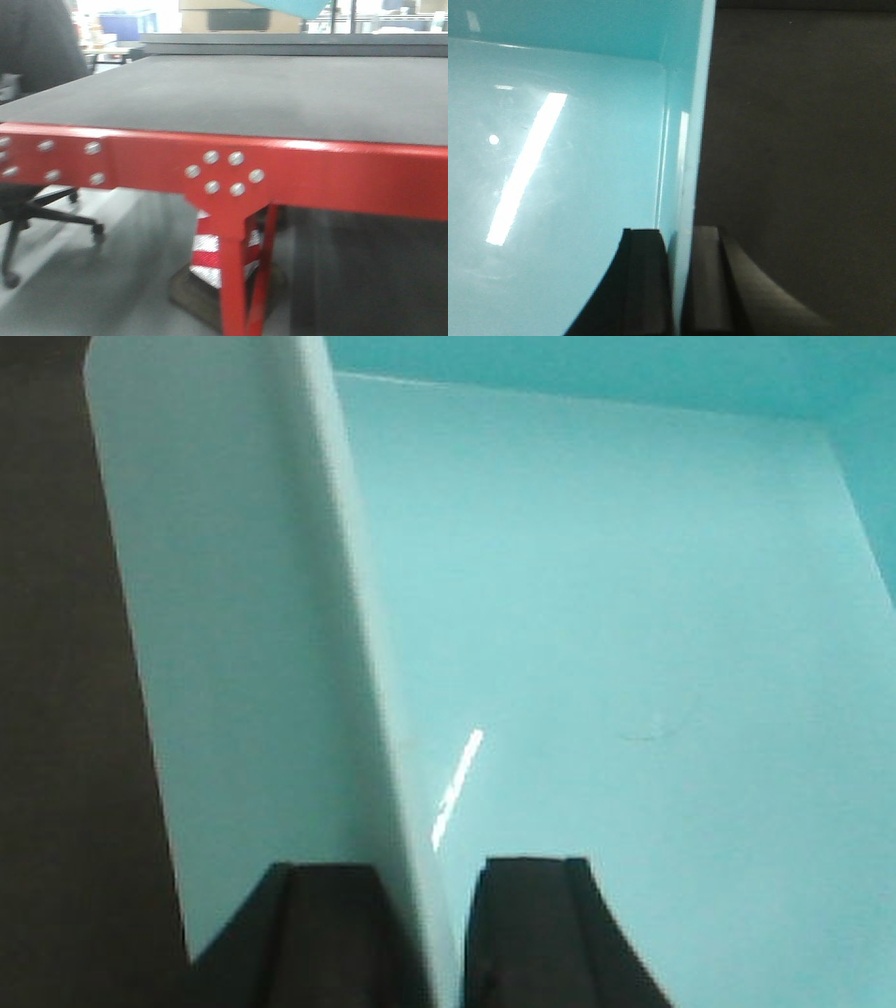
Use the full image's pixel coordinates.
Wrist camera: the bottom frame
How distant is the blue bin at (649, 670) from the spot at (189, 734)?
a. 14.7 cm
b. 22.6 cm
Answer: a
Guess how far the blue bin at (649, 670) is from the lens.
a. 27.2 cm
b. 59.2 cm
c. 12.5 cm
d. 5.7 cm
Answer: a
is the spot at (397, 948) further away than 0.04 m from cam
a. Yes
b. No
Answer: a
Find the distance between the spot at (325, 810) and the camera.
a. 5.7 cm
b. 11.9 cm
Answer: b
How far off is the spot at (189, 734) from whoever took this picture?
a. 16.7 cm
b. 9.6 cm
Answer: a
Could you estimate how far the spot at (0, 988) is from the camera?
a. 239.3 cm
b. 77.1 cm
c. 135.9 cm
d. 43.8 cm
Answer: d
